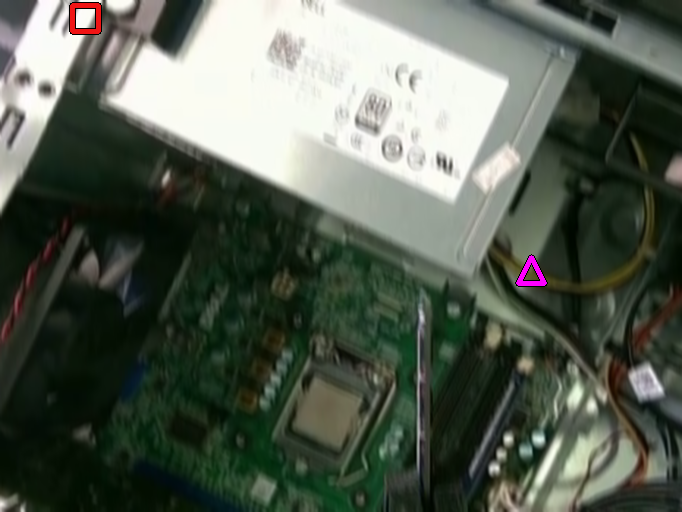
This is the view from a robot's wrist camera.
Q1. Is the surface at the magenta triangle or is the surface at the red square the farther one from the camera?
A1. The surface at the magenta triangle

